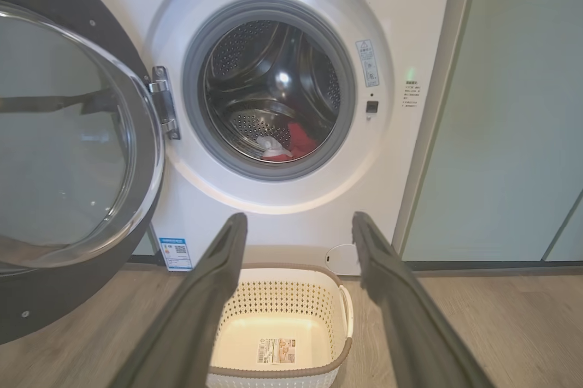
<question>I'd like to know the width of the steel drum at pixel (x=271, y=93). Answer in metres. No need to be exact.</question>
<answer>0.26 m</answer>
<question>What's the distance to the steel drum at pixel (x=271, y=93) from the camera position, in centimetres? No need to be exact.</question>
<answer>52 cm</answer>
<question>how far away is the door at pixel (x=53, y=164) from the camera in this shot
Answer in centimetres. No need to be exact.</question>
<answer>34 cm</answer>
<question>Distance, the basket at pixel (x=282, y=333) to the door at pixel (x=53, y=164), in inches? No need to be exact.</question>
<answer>21 in</answer>
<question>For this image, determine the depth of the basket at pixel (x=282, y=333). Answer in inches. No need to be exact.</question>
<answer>24 in</answer>
